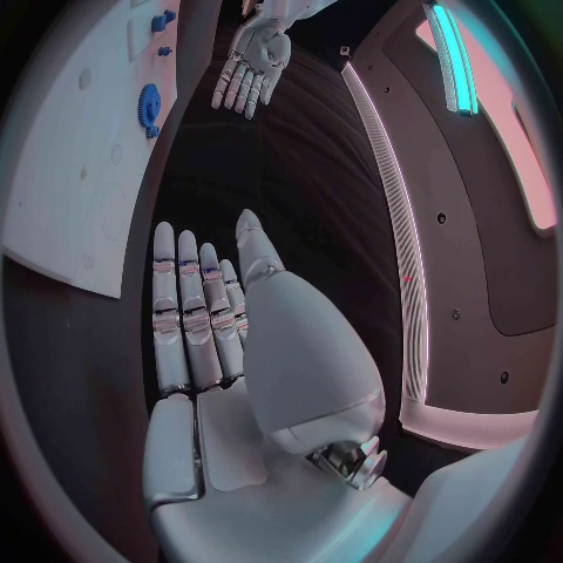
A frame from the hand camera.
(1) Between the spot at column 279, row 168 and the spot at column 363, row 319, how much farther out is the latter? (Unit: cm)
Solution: 12.8
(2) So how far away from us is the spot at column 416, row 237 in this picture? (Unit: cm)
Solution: 114.7
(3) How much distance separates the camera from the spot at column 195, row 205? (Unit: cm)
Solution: 52.6
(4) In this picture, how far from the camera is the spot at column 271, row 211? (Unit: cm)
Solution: 67.6
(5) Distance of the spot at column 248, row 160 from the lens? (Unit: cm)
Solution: 66.1
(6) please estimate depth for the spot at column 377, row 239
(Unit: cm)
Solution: 108.5
